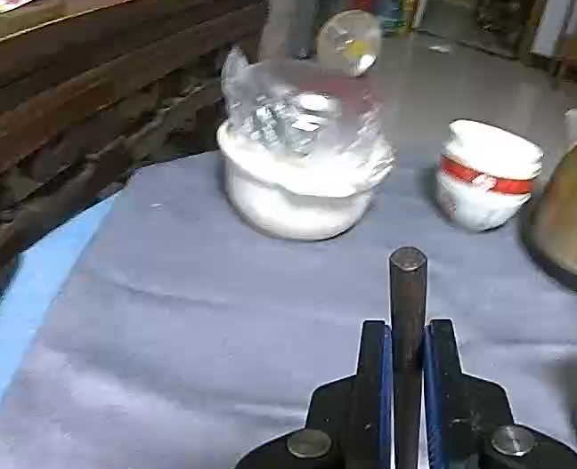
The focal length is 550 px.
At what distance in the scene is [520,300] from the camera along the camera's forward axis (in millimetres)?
537

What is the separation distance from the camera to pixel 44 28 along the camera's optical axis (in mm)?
407

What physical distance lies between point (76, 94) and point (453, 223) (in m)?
0.457

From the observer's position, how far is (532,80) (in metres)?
3.858

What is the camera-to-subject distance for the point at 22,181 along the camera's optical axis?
0.479 metres

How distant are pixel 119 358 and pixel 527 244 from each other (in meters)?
0.473

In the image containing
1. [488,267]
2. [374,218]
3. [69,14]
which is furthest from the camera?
[374,218]

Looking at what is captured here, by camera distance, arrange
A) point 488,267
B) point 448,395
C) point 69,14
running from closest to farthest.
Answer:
point 448,395, point 69,14, point 488,267

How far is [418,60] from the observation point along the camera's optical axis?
140.86 inches

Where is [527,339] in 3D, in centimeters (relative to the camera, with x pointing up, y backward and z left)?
(-10.5, -48.6, -22.7)

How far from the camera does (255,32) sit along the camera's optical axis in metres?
0.941

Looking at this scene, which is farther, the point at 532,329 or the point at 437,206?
the point at 437,206

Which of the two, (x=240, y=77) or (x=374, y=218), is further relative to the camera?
(x=374, y=218)

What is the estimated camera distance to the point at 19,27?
39.4 centimetres

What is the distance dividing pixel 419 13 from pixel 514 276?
14.052 feet

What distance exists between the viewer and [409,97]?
2.909 meters

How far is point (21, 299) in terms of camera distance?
1.397 feet

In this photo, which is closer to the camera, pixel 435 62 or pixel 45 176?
pixel 45 176

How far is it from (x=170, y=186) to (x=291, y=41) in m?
2.414

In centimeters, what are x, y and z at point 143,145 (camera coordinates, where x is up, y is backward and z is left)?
(11.1, -68.6, 19.0)

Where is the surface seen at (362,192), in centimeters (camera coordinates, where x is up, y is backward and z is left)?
(4.1, -52.8, -7.2)

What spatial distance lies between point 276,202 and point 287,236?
45mm

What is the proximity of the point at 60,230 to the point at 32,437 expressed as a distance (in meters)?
0.236
